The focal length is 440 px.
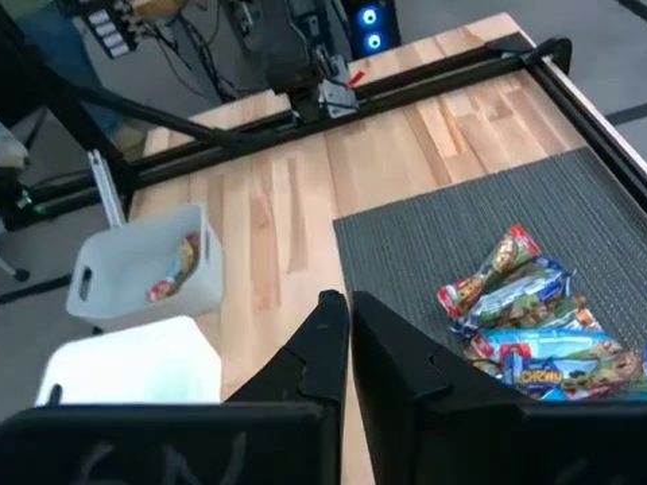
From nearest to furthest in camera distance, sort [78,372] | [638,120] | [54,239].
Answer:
[78,372] < [638,120] < [54,239]

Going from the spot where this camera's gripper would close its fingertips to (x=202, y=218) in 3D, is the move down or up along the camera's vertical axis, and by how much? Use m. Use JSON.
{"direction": "up", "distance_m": 0.051}

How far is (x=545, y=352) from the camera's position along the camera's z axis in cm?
41.2

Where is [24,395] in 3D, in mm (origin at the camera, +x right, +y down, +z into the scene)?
(-1141, 584, 1636)

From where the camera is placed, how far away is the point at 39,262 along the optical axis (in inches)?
83.55

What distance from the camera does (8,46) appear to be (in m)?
0.587

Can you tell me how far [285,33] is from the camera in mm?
653

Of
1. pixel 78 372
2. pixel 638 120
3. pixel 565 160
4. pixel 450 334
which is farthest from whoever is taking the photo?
pixel 638 120

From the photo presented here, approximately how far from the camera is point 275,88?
0.701 m

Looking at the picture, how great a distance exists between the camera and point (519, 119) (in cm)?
66.2

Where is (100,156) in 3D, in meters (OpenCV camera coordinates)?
(-0.388, -0.149, 0.751)

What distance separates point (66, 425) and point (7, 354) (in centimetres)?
223.9

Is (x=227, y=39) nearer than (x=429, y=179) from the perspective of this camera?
No

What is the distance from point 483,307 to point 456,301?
1.85 inches

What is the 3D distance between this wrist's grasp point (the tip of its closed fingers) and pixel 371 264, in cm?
47.1

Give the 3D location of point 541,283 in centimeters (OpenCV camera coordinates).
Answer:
(22.3, 4.2, 45.4)

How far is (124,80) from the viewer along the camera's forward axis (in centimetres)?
267.8

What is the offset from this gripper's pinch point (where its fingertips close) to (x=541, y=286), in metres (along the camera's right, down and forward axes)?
(0.214, 0.026, 0.344)

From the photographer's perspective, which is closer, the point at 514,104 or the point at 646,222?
the point at 646,222

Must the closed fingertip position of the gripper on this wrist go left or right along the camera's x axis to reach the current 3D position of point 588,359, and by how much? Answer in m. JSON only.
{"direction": "right", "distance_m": 0.231}

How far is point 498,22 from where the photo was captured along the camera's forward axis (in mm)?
826

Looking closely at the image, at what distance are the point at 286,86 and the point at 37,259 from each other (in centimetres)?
201.7

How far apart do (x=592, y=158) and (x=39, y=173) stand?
2845mm

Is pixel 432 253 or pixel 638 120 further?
pixel 638 120

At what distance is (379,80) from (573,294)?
0.502 meters

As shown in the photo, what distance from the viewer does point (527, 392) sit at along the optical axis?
1.321 ft

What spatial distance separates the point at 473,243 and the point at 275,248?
272mm
